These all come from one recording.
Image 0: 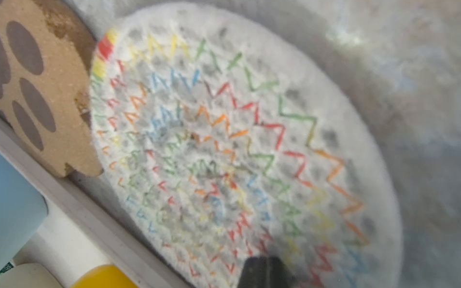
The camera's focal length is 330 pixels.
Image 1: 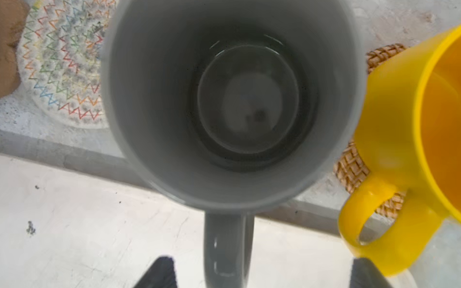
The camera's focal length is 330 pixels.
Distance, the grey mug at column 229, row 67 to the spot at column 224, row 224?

11.9cm

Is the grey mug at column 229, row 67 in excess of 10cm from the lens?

Yep

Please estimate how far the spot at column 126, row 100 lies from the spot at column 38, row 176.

16.0cm

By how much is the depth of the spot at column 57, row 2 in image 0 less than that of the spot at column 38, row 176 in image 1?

12.9cm

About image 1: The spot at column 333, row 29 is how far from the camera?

10.5cm

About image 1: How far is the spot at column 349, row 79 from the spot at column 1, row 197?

23.8cm

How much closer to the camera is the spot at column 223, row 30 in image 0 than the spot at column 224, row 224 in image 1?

4.6cm

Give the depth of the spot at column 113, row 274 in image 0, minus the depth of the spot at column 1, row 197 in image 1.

-6.4cm

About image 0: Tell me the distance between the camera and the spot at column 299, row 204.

7.5cm

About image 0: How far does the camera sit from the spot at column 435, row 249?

6.9cm

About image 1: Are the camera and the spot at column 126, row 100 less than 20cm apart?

Yep

